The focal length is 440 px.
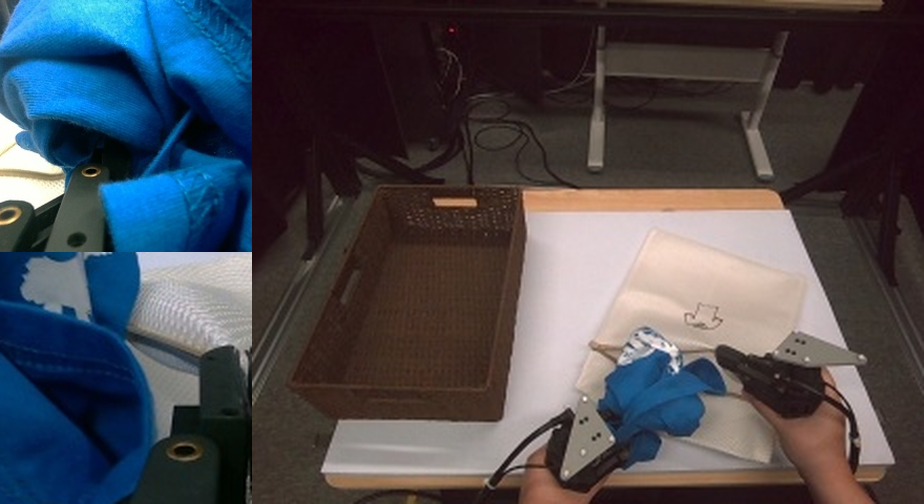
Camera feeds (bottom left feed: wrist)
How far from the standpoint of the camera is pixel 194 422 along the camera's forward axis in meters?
0.088

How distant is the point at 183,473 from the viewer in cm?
6.7

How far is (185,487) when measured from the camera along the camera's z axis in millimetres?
63

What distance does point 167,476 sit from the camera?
6.6 centimetres

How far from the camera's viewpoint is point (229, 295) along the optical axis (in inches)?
10.51

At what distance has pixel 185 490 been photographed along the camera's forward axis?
6.3 centimetres

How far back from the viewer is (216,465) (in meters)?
0.068

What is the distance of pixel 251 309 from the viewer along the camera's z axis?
0.850 feet

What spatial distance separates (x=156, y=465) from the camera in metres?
0.070

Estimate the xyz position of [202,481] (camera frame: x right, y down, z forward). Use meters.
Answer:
(0.012, 0.015, 0.064)
